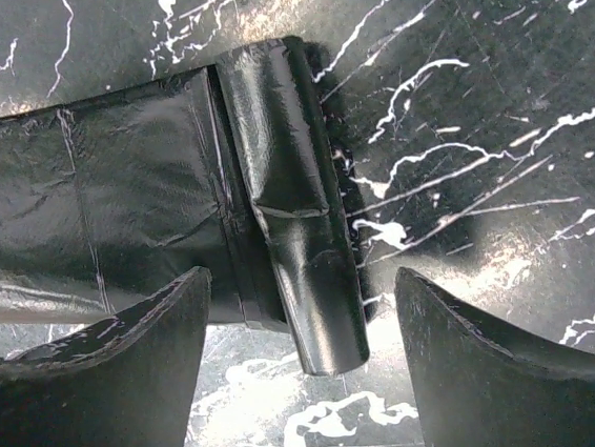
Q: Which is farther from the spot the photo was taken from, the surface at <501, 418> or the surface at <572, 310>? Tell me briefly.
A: the surface at <572, 310>
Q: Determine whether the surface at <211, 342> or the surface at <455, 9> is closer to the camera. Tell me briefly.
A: The surface at <455, 9>, by the look of it.
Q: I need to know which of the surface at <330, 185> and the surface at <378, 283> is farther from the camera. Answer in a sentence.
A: The more distant is the surface at <378, 283>.
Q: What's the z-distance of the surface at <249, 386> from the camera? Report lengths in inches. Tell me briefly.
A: Maybe 8.3 in.
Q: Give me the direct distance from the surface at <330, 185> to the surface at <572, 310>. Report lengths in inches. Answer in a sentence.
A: That's roughly 4.0 in.
